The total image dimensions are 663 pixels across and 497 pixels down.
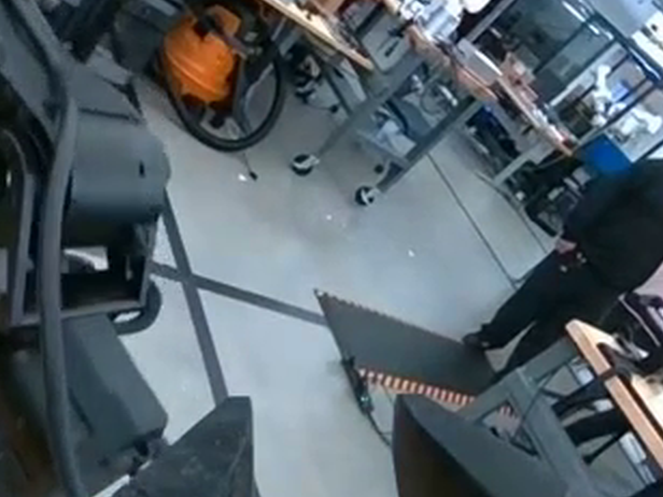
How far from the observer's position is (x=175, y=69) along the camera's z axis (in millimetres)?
3279

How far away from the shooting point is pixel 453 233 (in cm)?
513.0

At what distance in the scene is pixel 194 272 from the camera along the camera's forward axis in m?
2.58

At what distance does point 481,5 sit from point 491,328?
64.94 inches

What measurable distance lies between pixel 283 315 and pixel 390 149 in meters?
1.75

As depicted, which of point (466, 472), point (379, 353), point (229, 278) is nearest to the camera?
point (466, 472)

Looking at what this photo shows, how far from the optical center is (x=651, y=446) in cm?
226.2

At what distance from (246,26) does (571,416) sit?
220.9 cm

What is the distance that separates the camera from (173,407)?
79.89 inches

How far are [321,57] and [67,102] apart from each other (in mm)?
4103

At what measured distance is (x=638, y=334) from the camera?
2.73 metres

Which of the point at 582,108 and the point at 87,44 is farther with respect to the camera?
the point at 582,108

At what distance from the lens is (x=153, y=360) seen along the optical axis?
82.97 inches

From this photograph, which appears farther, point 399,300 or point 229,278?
point 399,300

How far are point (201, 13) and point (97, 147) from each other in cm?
316.2

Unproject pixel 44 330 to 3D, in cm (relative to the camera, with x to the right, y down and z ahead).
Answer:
(-10.6, 3.0, 24.5)

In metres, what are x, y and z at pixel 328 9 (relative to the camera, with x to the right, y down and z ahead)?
(-0.032, -1.192, 3.630)

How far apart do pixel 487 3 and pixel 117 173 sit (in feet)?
12.16

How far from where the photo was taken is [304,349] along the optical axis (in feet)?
9.01

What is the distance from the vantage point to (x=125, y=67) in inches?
118.62

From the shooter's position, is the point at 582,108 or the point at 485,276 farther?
the point at 582,108

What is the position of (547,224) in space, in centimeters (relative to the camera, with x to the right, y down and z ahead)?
(175.8, -18.1, 603.9)

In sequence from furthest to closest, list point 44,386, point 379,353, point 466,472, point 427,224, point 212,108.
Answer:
1. point 427,224
2. point 212,108
3. point 379,353
4. point 44,386
5. point 466,472
